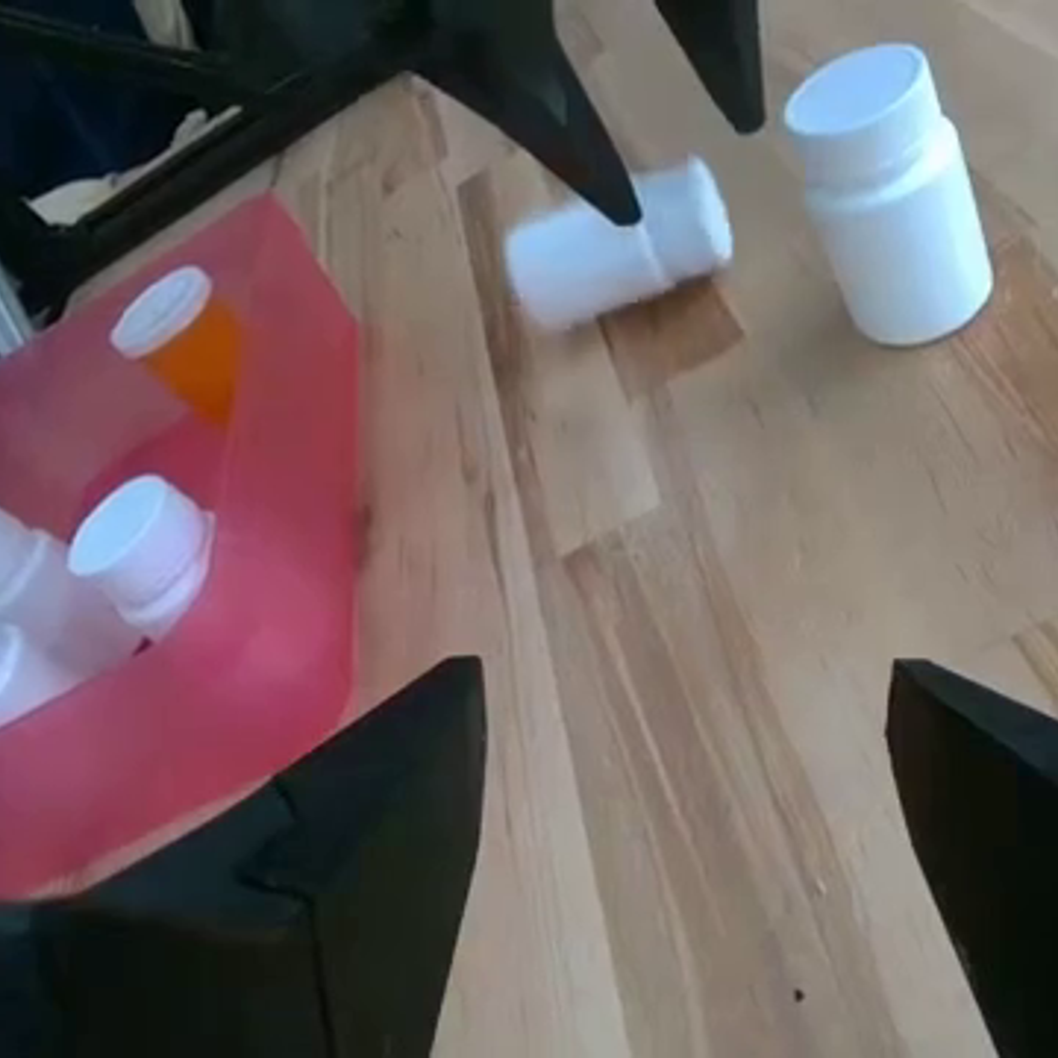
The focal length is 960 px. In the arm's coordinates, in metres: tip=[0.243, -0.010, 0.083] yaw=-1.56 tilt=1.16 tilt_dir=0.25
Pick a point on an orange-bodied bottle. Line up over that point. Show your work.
Orange-bodied bottle: pixel (177, 327)
Spot straight below the gripper: (930, 954)
Error right in the picture ≈ -0.218 m
Error up in the picture ≈ 0.245 m
Picture right, in the arm's axes = (cos(yaw), sin(yaw)) = (cos(-1.56), sin(-1.56)) = (0.011, -1.000)
Picture up, in the arm's axes = (-sin(yaw), cos(yaw)) = (1.000, 0.011)
Move = error right × picture right + error up × picture up = -0.218 × (0.011, -1.000) + 0.245 × (1.000, 0.011) = (0.243, 0.221) m
Goal = tip + move = (0.243, -0.010) + (0.243, 0.221) = (0.486, 0.211) m
Distance to move = √(0.243² + 0.221²) = 0.328 m
Lined up before moving (within 0.02 m)? 0.328 ≥ 0.02, so no
